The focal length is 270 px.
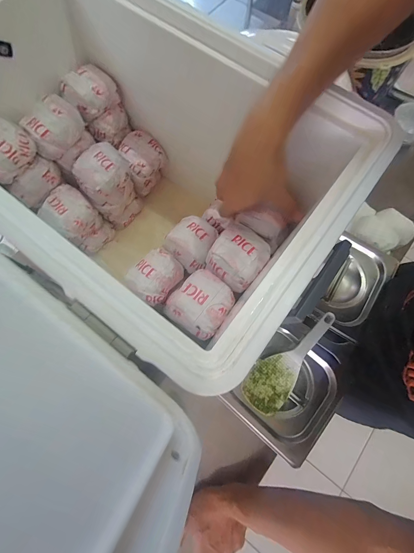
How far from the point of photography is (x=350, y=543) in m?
0.286

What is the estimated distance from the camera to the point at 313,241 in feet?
0.817

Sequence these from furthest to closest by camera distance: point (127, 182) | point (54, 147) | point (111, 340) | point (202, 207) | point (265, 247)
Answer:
1. point (202, 207)
2. point (127, 182)
3. point (54, 147)
4. point (265, 247)
5. point (111, 340)

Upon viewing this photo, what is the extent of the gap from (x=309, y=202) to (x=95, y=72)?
382 millimetres

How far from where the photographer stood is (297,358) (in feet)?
1.357

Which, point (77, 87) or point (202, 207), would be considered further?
point (202, 207)

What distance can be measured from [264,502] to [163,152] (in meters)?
0.581

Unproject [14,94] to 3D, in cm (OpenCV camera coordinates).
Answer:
(-30.2, -28.5, 41.8)

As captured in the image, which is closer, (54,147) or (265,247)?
(265,247)

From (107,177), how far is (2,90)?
0.678 feet

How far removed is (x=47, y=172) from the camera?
41.0 cm

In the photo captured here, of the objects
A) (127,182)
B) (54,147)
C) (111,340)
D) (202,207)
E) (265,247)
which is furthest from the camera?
(202,207)

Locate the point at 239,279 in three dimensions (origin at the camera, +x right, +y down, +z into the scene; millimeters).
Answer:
(42, 4, 344)

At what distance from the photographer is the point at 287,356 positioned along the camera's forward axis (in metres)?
0.415

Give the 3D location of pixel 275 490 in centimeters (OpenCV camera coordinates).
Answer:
(10.0, 31.2, 39.0)

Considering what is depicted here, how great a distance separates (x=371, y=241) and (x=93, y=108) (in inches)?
21.05

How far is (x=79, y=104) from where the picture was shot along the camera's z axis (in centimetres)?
40.9

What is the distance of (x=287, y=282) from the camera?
23.8 cm

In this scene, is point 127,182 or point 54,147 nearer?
point 54,147

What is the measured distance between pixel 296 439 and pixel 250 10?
236.6 cm

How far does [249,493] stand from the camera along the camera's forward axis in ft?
1.296

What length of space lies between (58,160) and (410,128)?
0.760 meters

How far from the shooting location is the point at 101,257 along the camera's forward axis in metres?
0.507
